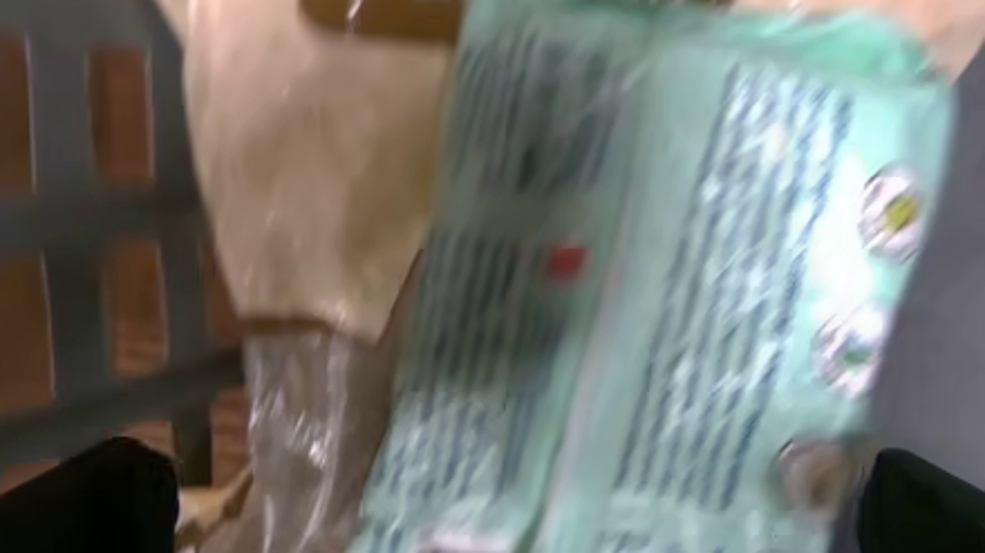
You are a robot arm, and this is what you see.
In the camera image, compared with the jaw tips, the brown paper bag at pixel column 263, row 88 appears higher.
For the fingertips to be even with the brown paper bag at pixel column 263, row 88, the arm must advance 51 mm.
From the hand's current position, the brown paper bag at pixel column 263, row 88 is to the left.
